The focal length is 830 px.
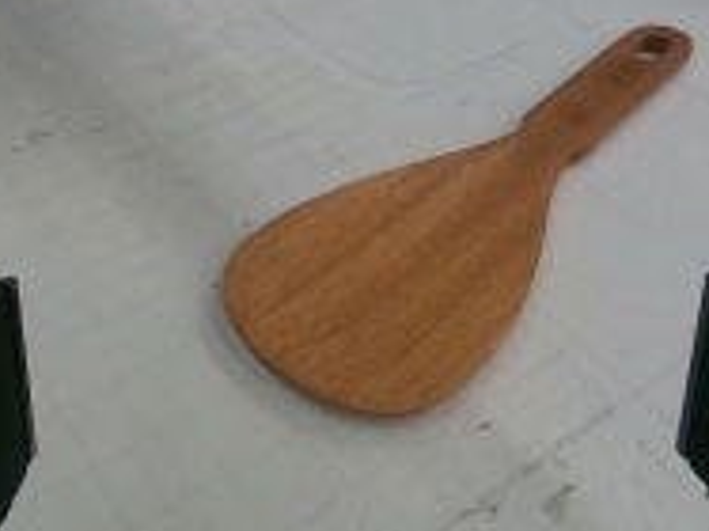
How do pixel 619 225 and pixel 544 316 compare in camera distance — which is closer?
pixel 544 316

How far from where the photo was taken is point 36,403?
0.203 m

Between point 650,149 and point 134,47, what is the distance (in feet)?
0.626

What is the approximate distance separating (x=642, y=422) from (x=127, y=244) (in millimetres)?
150

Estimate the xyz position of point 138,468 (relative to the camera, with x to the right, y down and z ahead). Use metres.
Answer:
(-0.052, 0.049, 0.194)

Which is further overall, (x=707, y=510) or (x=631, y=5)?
(x=631, y=5)

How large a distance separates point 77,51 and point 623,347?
0.220 meters

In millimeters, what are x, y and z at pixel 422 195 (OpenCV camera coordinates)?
(20, -21, 256)

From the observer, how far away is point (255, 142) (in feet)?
0.917

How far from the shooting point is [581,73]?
30.3cm

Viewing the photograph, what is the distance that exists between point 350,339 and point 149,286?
62mm

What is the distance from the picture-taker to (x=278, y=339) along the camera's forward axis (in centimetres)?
21.3

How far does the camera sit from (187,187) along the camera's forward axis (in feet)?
0.858

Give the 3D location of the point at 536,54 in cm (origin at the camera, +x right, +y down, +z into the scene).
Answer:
(6.8, -8.0, 32.6)

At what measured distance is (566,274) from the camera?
248 millimetres

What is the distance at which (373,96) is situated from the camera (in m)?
0.300

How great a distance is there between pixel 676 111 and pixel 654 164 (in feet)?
0.108

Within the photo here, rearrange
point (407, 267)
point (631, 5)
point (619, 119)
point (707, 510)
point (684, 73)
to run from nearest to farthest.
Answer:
point (707, 510) → point (407, 267) → point (619, 119) → point (684, 73) → point (631, 5)

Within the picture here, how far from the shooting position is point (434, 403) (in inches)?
8.04

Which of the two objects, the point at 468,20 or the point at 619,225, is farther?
the point at 468,20

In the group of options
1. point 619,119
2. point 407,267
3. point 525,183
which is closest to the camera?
point 407,267

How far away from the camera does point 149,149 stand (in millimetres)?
273

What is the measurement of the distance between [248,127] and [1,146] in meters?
0.084
